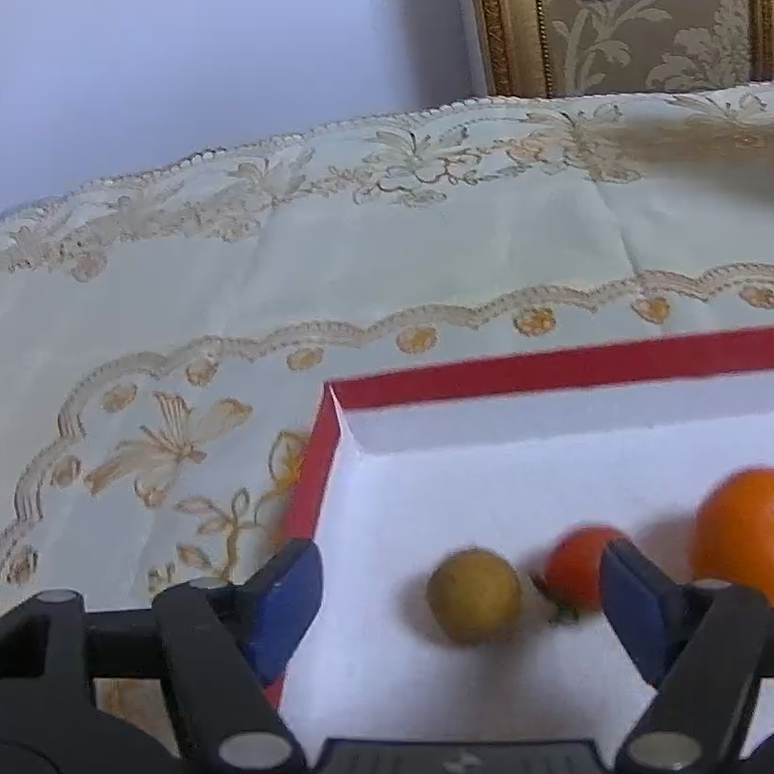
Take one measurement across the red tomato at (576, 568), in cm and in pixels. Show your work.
Actual size ≈ 2.4 cm
Edge pixels: (562, 608), (592, 525)
Size in pixels = √((592 - 562)² + (608 - 525)²) = 88 px
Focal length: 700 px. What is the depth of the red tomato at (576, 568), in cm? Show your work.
Depth = focal length × actual size / size in pixels = 700 × 2.4 / 88 = 19.1 cm
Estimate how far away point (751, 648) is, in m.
0.078
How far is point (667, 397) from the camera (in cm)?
23.5
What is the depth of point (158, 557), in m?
0.231
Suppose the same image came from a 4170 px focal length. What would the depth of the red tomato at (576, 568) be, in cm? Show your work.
Depth = focal length × actual size / size in pixels = 4170 × 2.4 / 88 = 113.7 cm
